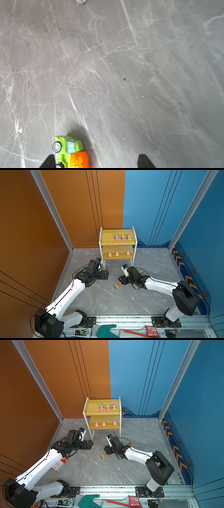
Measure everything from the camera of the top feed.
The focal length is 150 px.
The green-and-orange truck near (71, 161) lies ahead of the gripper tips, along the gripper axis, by 4.7 centimeters.
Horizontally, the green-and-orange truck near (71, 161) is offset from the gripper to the left.
